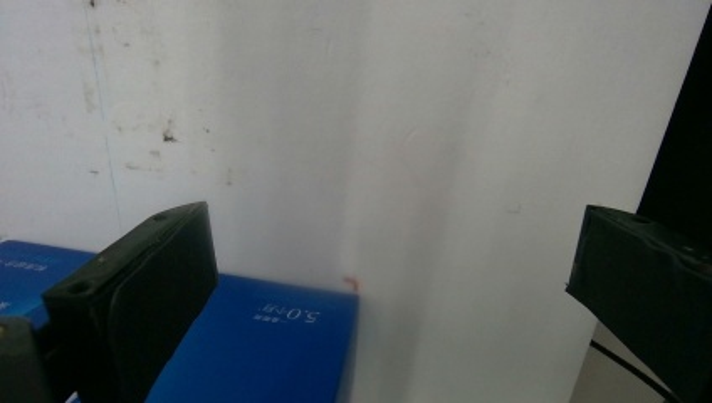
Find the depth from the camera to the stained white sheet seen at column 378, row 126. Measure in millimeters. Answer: Somewhere near 191 millimeters.
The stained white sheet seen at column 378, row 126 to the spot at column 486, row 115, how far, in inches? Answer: 2.1 inches
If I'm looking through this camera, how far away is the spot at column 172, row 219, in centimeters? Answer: 7.9 centimeters.
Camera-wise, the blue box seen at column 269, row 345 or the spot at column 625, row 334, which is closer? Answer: The spot at column 625, row 334, it seems.
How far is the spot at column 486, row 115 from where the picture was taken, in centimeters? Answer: 18.3 centimeters from the camera.
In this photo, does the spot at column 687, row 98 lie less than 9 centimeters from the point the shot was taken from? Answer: No.
